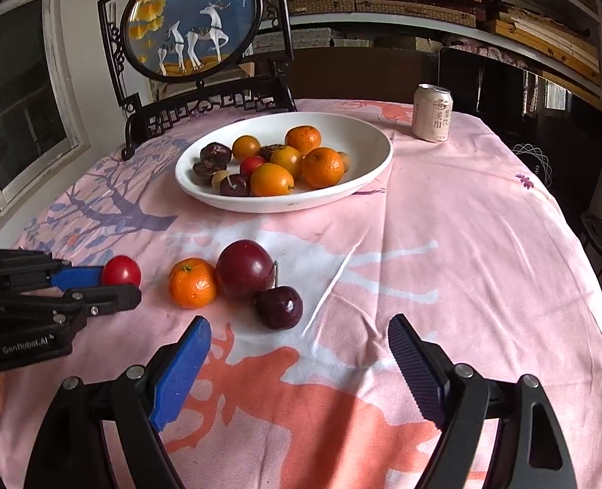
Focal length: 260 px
From where the camera sits, does the large dark red plum @ <244, 268> lie nearer than the drink can @ <432, 114>? Write 1 for yes and 0 for no.
1
how far away is the point at <238, 329> from the camera in this shot
Measure in cm.
15.7 centimeters
Relative to the camera, is the dark cherry @ <278, 307> nearer than the point at <252, 61>? Write 1 for yes and 0 for no.
1
Which of the point at <138, 118> and the mandarin @ <191, 283> is at the front, depth-wise?
the mandarin @ <191, 283>
How much more distant from the viewpoint is the point at <87, 215> than the point at <408, 367>? Measure in cm.
20.9 centimeters
